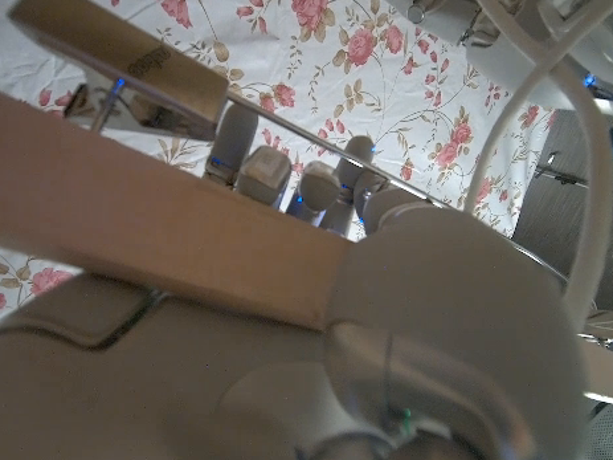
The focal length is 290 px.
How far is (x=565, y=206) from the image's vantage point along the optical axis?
5.458ft

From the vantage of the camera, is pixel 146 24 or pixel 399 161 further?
pixel 399 161

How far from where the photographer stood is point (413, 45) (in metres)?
0.54

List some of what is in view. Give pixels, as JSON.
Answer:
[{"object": "flat wooden stick", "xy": [115, 215]}]

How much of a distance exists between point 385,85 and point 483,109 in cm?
28.9

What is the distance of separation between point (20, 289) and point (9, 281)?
18mm

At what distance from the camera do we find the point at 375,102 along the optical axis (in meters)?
0.55

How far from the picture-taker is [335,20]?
1.479ft

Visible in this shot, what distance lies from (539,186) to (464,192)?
1250 millimetres

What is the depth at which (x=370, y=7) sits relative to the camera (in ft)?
1.54

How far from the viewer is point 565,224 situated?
5.519 ft

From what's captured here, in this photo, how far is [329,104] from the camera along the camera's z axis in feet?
1.66

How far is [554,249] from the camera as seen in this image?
1751 millimetres

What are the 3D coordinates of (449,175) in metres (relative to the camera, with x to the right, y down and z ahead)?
(0.332, -0.117, 0.736)

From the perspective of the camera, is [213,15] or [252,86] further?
[252,86]

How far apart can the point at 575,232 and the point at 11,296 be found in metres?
2.22

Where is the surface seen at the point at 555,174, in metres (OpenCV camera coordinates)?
(1.260, -0.260, 1.649)

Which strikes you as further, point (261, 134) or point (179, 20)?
point (261, 134)
